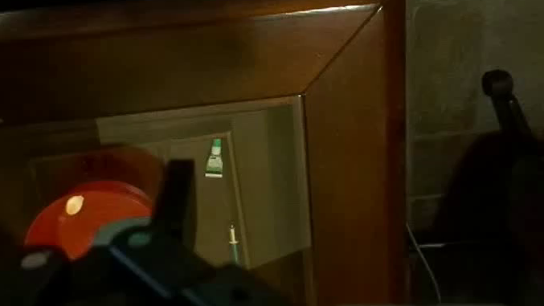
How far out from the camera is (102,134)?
487 mm

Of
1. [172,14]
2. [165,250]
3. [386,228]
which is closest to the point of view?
[165,250]

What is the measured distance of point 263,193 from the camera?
0.53 metres

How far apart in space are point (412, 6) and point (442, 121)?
287 millimetres

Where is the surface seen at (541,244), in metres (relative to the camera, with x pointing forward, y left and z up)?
(0.150, -0.066, -0.022)

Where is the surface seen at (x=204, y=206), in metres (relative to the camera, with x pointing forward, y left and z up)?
(0.532, 0.061, -0.048)

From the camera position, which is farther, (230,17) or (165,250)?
(230,17)

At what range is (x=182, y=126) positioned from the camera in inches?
19.40

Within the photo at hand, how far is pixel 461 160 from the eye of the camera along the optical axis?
4.719ft

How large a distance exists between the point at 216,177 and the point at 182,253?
1.333 feet

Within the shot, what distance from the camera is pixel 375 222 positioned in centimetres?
53.8

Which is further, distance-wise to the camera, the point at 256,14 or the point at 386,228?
the point at 386,228

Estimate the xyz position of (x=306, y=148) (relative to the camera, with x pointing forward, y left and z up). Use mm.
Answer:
(507, -29, 4)

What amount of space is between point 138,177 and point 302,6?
20.1cm

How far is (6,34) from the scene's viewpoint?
1.455ft

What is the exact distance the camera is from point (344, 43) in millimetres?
474

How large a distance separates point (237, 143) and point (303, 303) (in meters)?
0.18

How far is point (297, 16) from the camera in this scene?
46.0 cm

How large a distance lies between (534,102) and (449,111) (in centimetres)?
19.3

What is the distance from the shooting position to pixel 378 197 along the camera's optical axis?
1.736 feet

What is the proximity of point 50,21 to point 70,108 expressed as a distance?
2.79 inches

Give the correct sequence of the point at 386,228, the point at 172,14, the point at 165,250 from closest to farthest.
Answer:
1. the point at 165,250
2. the point at 172,14
3. the point at 386,228
